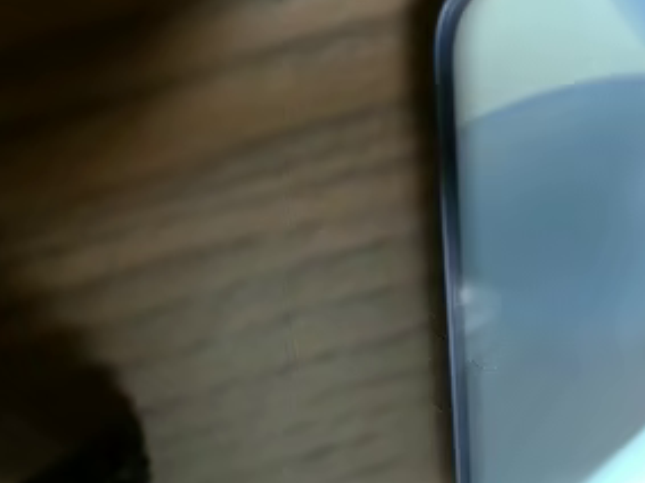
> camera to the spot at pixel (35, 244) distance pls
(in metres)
0.085 metres
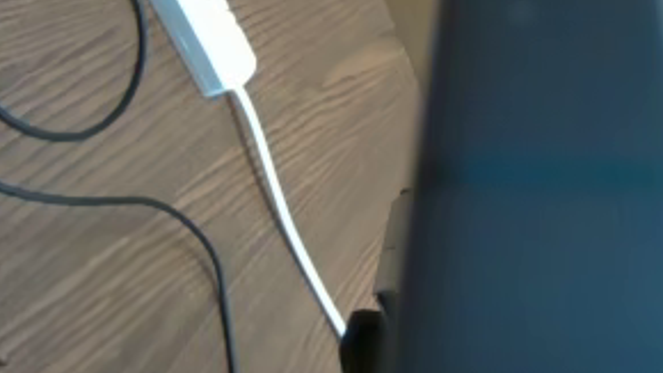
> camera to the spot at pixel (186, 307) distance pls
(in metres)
0.537 metres
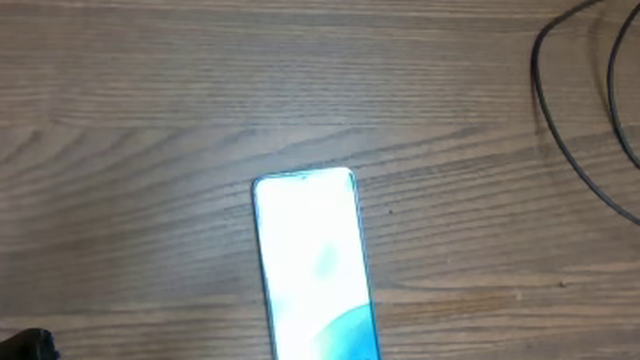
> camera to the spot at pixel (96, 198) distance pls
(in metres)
0.396 metres
